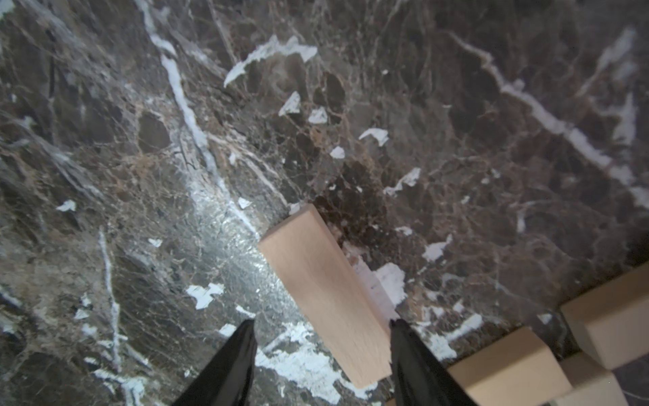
The width of the block at column 298, row 247 is 3.0 cm.
At full length, the block at column 298, row 247 measures close to 9.0 cm.
